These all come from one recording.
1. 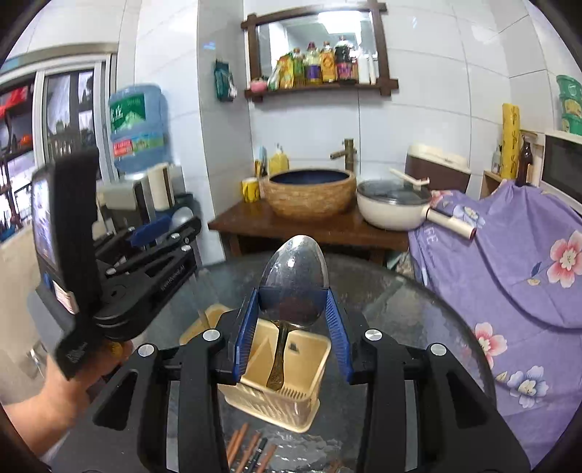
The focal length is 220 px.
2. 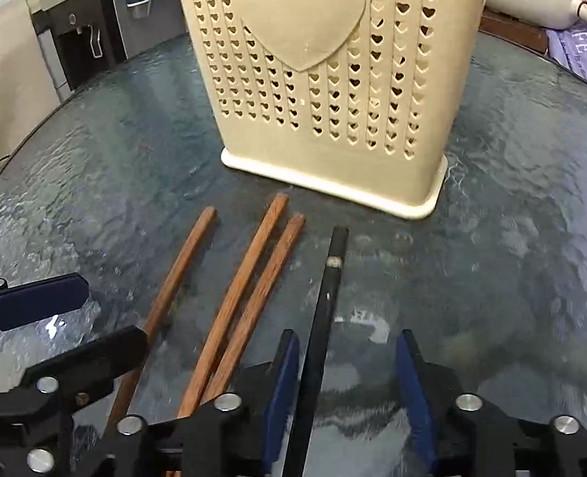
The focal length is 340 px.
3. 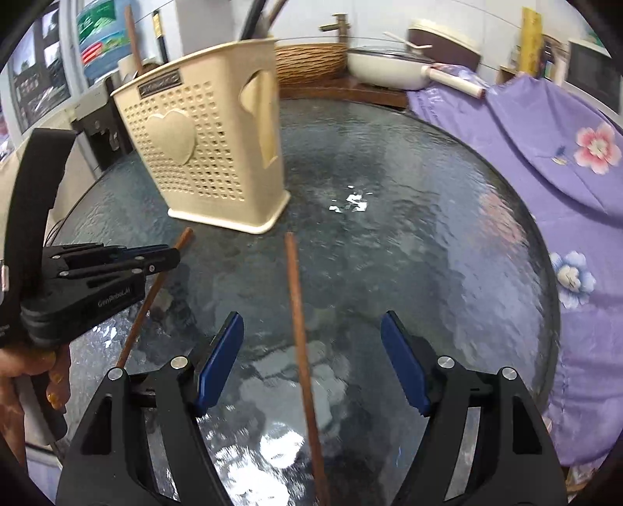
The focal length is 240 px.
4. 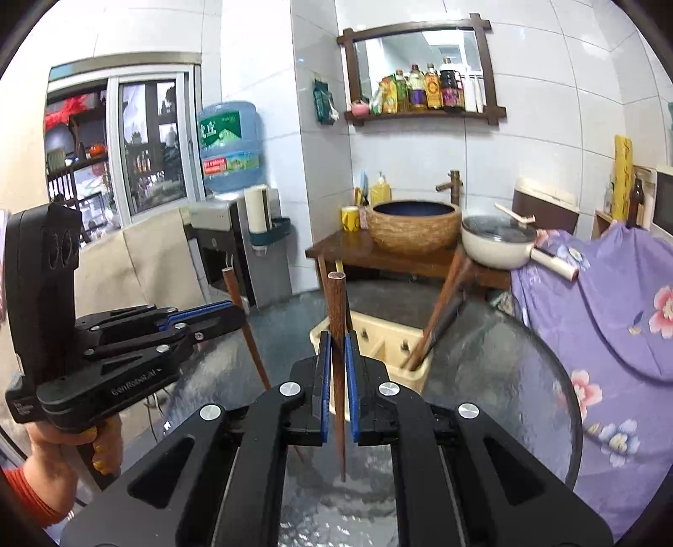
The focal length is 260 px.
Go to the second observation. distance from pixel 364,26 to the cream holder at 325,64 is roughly 2.5 cm
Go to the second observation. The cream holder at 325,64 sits 12.3 cm from the camera.
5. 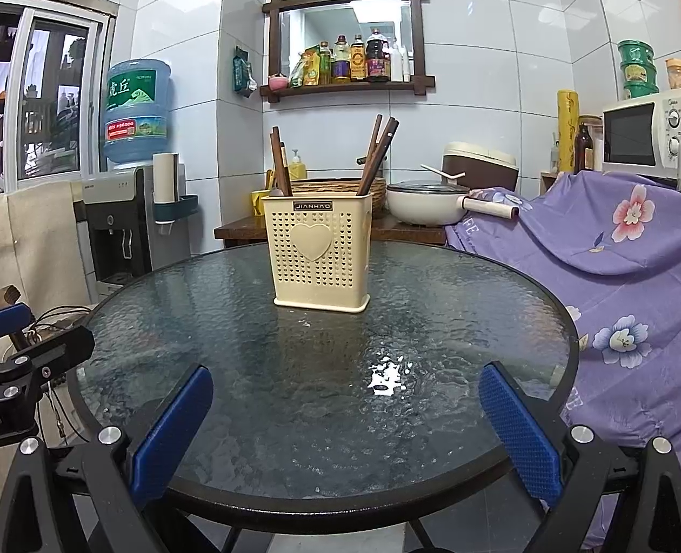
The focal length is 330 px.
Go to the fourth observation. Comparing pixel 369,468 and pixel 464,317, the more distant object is pixel 464,317.
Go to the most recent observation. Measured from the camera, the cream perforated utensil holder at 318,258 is 43.7 cm away.
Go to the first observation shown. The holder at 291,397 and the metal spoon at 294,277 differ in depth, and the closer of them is the metal spoon.
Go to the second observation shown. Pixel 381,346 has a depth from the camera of 12.7 cm.
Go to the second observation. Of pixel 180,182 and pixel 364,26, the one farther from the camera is pixel 180,182.
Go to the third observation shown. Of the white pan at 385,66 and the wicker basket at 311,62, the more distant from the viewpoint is the wicker basket.
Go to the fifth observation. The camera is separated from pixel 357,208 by 40.0 cm.
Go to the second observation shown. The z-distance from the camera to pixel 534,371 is 10.7 cm.
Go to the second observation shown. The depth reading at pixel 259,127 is 17.3 cm.
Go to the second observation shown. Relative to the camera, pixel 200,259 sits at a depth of 16.6 cm.
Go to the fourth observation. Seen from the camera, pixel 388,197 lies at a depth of 122.3 cm.
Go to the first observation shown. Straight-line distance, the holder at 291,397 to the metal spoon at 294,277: 11.3 cm.
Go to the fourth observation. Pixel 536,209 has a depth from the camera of 70.9 cm.
